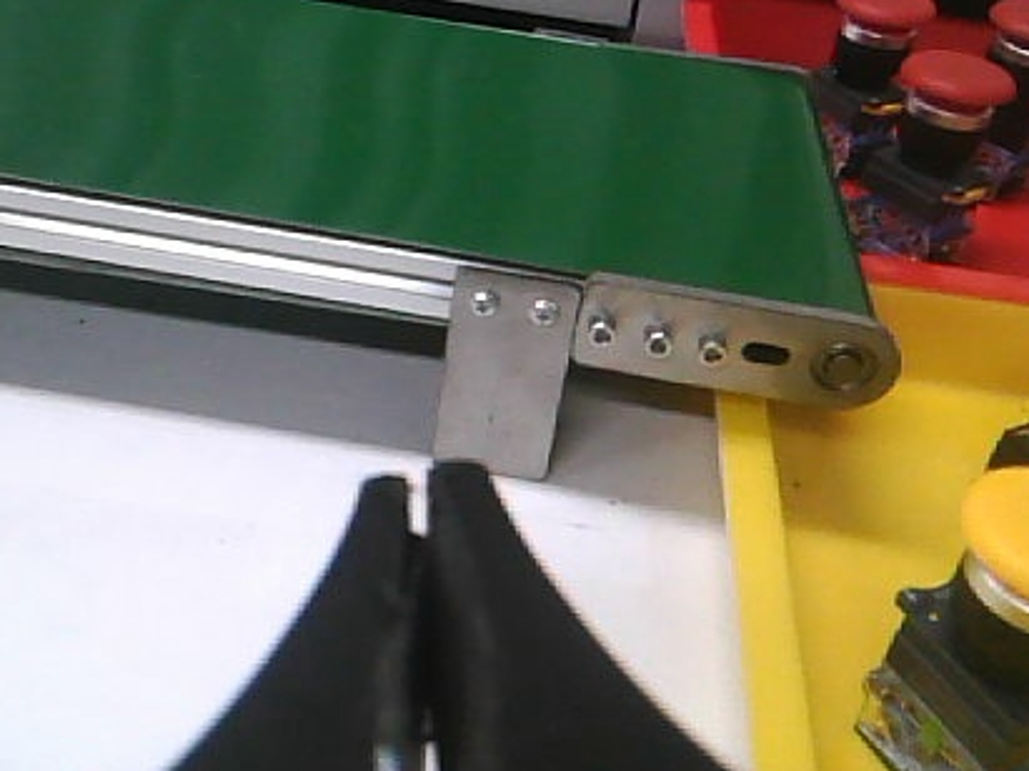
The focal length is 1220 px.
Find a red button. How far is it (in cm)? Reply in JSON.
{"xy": [885, 6], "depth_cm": 48.3}
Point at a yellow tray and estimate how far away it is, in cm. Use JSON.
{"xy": [839, 496], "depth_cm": 35.3}
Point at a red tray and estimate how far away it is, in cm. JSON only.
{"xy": [767, 26], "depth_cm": 60.3}
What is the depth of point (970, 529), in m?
0.243
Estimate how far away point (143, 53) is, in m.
0.401
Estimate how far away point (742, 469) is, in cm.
31.8
